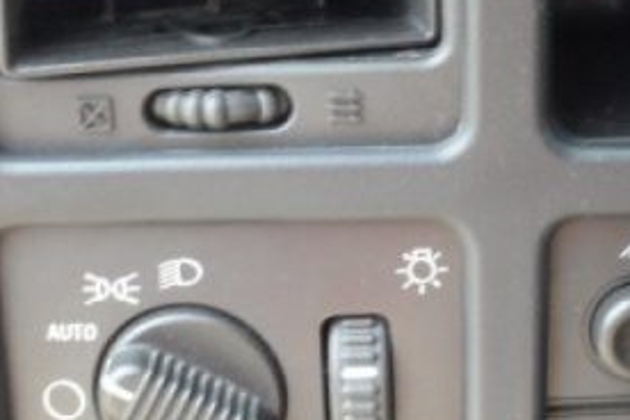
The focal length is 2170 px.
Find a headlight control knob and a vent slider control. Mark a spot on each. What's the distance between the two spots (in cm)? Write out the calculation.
Headlight control knob: pixel (190, 396), depth ≈ 42.9 cm
Vent slider control: pixel (220, 108), depth ≈ 41.9 cm
Gap across the image ≈ 5.7 cm
Depth gap = 42.9 - 41.9 = 1.0 cm
Straight-line distance = sqrt(gap across the image^2 + depth gap^2) = sqrt(5.7^2 + 1.0^2) = 5.8 cm
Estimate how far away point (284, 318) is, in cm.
43.8
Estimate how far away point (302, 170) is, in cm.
42.3
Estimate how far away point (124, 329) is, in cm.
44.0
